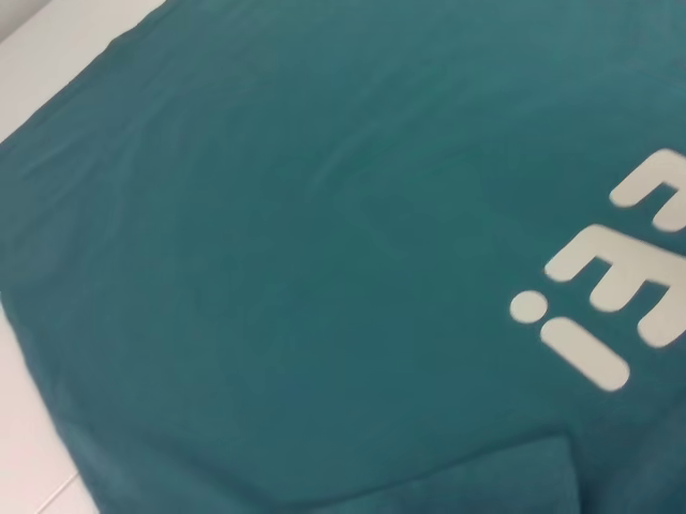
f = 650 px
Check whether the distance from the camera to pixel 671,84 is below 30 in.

Yes

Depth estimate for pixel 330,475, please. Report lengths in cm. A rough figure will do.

Approximately 24 cm.

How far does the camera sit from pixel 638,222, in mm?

The camera is 247 mm from pixel 638,222.

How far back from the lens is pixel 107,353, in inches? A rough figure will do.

I'd estimate 13 in.

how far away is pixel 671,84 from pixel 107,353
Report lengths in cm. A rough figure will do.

roughly 29 cm

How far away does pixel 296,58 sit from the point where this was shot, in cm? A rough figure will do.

It's roughly 42 cm from the lens.

